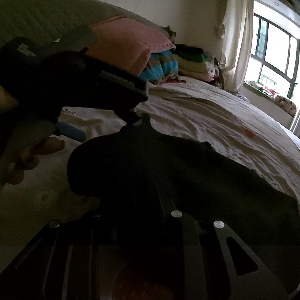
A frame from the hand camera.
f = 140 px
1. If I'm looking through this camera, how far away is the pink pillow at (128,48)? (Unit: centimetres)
Roughly 43.3 cm
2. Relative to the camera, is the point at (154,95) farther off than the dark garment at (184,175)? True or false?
True
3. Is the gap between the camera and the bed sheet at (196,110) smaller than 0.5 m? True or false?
True
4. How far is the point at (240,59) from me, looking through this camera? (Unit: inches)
Roughly 59.7 in
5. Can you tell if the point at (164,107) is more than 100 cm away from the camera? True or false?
False
